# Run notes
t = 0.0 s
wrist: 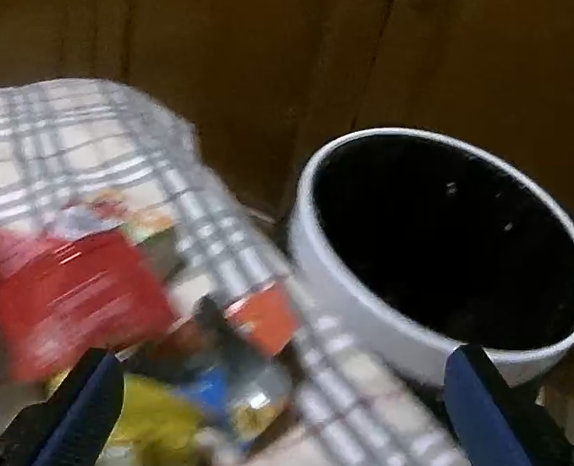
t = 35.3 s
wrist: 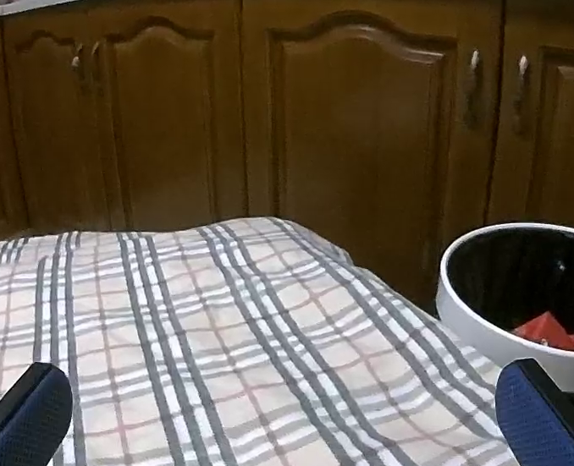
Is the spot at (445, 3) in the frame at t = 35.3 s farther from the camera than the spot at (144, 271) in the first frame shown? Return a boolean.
True

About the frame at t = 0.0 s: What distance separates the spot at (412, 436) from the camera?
0.216 meters.

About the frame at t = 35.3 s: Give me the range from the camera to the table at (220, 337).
0.355 meters.

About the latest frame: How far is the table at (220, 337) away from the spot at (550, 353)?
0.218 meters.

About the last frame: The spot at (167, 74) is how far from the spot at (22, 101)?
0.631 meters.

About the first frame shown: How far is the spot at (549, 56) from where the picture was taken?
0.561 meters.

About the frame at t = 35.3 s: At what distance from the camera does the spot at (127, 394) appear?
0.299 meters.

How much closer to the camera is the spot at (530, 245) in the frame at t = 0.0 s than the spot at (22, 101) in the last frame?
0.997 meters.

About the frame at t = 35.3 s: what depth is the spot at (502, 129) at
0.708 meters.

